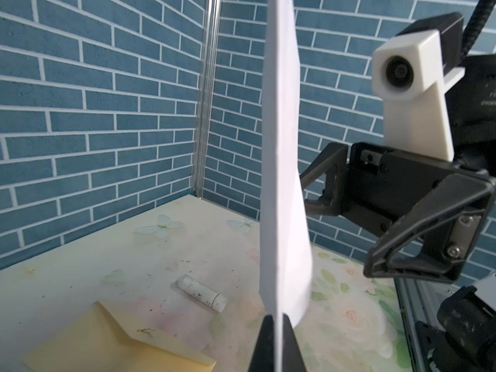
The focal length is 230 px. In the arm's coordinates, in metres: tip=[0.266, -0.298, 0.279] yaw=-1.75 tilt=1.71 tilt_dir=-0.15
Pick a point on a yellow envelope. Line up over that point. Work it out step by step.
Yellow envelope: pixel (117, 346)
Spot straight below the gripper: (272, 324)
Gap right in the image ≈ -0.169 m
Gap up in the image ≈ 0.178 m, after correcting for the viewing angle (in raw pixels, the point is below the landing spot)
Image right, in the arm's axes = (cos(yaw), sin(yaw)) = (cos(-1.75), sin(-1.75)) = (-0.178, -0.984)
Image up, in the arm's axes = (-sin(yaw), cos(yaw)) = (0.984, -0.178)
Move = gap right * image right + gap up * image up = -0.169 * (-0.178, -0.984) + 0.178 * (0.984, -0.178) = (0.205, 0.135) m
Goal = tip + move = (0.266, -0.298) + (0.205, 0.135) = (0.471, -0.163) m
Distance to move = sqrt(0.205^2 + 0.135^2) = 0.245 m
Lined up already (within 0.02 m)? 0.245 >= 0.02, so no
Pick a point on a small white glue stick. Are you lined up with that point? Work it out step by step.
Small white glue stick: pixel (202, 293)
Spot straight below the gripper: (272, 324)
Gap right in the image ≈ -0.076 m
Gap up in the image ≈ 0.274 m
Image right, in the arm's axes = (cos(yaw), sin(yaw)) = (cos(-1.75), sin(-1.75)) = (-0.178, -0.984)
Image up, in the arm's axes = (-sin(yaw), cos(yaw)) = (0.984, -0.178)
Move = gap right * image right + gap up * image up = -0.076 * (-0.178, -0.984) + 0.274 * (0.984, -0.178) = (0.283, 0.026) m
Goal = tip + move = (0.266, -0.298) + (0.283, 0.026) = (0.549, -0.272) m
Distance to move = sqrt(0.283^2 + 0.026^2) = 0.284 m
Lined up (within 0.02 m)? 0.284 >= 0.02, so no
